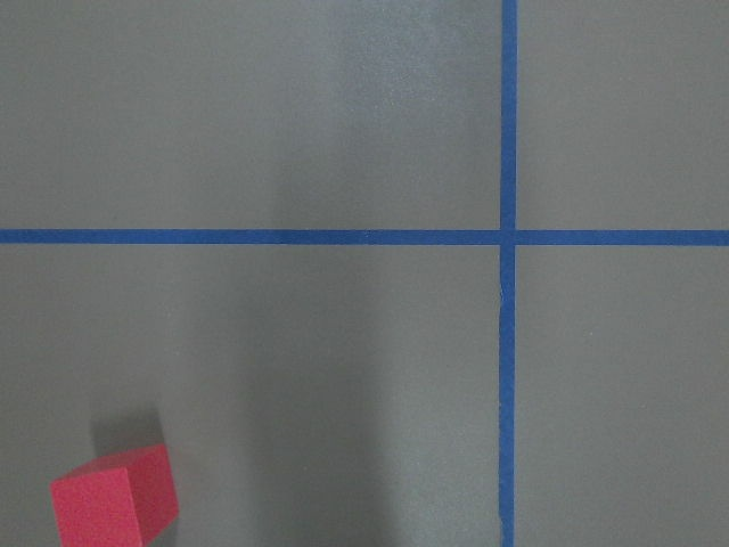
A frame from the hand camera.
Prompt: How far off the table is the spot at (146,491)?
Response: Its height is 35 mm.

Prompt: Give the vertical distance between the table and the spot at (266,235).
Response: It's 0 mm up.

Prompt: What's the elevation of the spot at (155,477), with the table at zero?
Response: It's 21 mm up.

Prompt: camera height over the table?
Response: It's 353 mm up.

